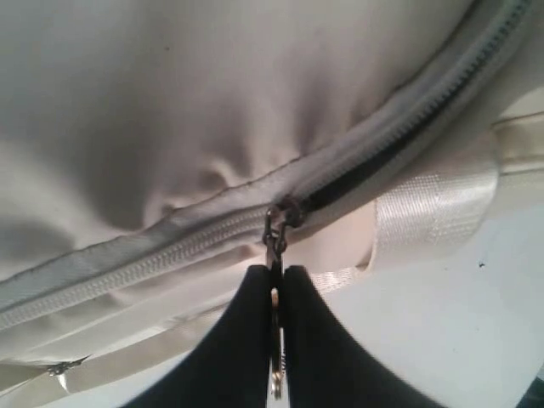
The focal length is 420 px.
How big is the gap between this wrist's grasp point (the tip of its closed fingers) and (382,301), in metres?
0.20

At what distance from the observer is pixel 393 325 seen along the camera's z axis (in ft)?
0.97

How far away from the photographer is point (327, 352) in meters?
0.07

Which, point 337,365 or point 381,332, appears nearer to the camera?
point 337,365

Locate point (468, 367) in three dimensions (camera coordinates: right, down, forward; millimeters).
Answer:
(139, 128, 298)

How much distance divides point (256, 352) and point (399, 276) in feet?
0.77

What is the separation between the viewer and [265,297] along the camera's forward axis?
0.320 feet

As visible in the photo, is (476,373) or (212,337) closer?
(212,337)

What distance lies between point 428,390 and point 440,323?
5.4cm

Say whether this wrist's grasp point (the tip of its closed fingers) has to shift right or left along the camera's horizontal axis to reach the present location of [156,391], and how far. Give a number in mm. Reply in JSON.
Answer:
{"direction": "left", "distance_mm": 19}

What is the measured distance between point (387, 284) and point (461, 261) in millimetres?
51

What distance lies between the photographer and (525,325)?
0.29 metres

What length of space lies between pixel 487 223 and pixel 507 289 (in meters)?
0.05

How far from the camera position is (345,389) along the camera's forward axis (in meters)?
0.06

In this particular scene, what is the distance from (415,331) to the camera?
0.30 m

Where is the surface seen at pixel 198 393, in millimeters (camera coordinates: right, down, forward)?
(-11, 30, 62)

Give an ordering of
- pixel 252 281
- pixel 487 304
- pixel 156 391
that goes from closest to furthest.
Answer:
1. pixel 156 391
2. pixel 252 281
3. pixel 487 304

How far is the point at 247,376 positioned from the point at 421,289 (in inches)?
9.86

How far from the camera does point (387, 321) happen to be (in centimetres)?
29.6

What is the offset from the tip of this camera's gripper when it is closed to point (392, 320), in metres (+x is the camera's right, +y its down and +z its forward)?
(0.083, 0.063, 0.176)

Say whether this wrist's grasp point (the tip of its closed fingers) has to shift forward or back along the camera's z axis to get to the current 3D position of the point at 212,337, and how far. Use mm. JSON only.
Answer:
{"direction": "back", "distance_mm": 40}

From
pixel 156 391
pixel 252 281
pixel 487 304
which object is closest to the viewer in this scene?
pixel 156 391

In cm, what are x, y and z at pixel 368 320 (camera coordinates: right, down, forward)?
(6.8, 9.6, 29.7)

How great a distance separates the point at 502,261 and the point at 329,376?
0.26 metres

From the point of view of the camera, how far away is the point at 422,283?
0.29m

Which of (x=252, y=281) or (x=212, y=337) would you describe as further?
(x=252, y=281)

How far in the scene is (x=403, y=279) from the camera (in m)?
0.29
